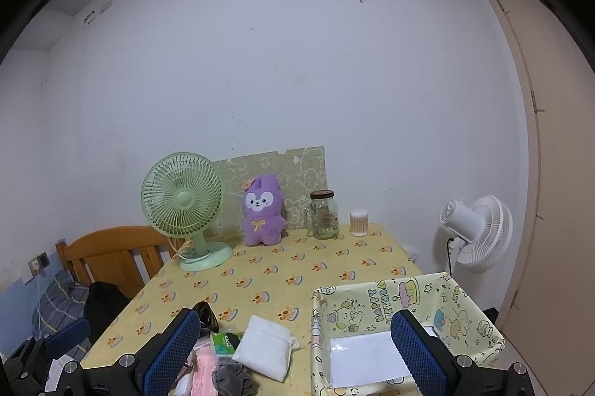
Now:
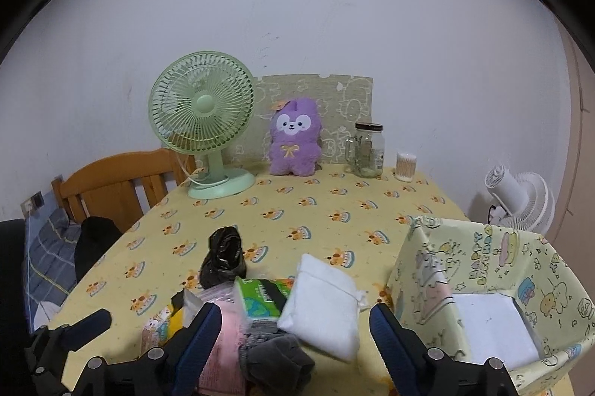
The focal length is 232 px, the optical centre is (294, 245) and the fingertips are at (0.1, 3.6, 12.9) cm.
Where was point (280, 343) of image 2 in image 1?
[230, 366]
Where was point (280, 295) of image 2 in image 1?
[238, 342]
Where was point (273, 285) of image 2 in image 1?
[235, 336]
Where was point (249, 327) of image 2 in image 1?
[218, 361]
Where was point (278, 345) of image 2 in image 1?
[229, 367]
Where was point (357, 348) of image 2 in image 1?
[288, 373]
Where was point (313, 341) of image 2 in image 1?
[254, 368]
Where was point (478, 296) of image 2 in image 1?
[387, 332]
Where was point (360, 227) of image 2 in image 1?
[309, 287]
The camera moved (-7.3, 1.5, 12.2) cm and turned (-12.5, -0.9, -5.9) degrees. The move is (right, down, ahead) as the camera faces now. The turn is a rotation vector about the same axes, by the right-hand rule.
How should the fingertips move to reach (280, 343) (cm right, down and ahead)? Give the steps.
In image 1: (230, 366)
Lens distortion: too large to triangulate
Estimated depth ≈ 14.2 cm
Right of the camera ≈ -0.9 cm
Down from the camera ≈ 6.4 cm
Offset = (right, down, depth) - fingertips = (-0.9, 6.4, 14.2) - (0.1, 3.6, 12.9) = (-1.0, 2.8, 1.3) cm
Would the fingertips close on that exact spot? no
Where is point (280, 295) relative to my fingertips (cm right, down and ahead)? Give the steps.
In image 1: (238, 342)
Lens distortion: too large to triangulate
Estimated depth ≈ 21.2 cm
Right of the camera = (x - centre x) * depth / focal length = (280 - 294) * 21.2 / 232 = -1.3 cm
Down from the camera = (y - centre y) * depth / focal length = (295 - 245) * 21.2 / 232 = 4.6 cm
Offset = (right, down, depth) - fingertips = (-1.3, 4.6, 21.2) - (0.1, 3.6, 12.9) = (-1.4, 1.0, 8.3) cm
Would the fingertips close on that exact spot? no
